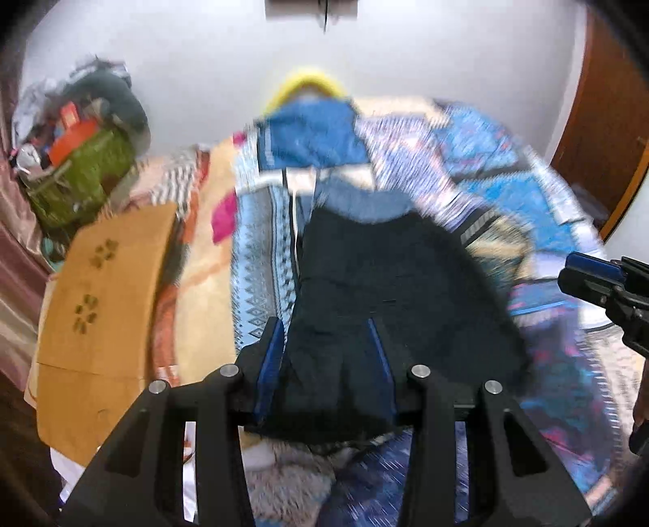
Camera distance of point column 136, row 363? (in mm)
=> 235 millimeters
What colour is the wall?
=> The wall is white.
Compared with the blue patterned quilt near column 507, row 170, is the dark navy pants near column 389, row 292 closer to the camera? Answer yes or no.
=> Yes
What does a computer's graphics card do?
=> It processes and renders images for display on a screen.
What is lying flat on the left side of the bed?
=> It is a flattened piece of cardboard with dark printed marks.
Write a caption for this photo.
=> A robotic gripper reaches toward a dark garment spread on a patchwork-covered bed.
